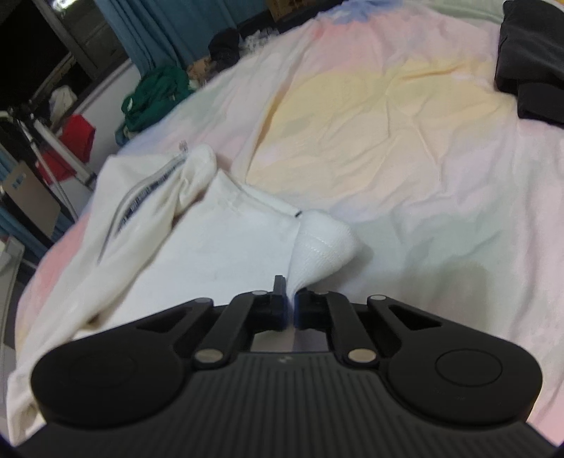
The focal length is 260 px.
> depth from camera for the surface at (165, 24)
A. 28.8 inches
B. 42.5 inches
B
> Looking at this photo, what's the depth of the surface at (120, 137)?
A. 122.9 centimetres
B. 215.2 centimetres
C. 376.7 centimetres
A
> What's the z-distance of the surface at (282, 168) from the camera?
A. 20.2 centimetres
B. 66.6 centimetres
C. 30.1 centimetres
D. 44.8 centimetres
C
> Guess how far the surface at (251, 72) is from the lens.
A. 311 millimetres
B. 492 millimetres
B
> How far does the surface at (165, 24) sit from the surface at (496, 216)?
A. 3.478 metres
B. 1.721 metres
B
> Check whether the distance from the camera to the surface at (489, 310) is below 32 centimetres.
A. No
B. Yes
B
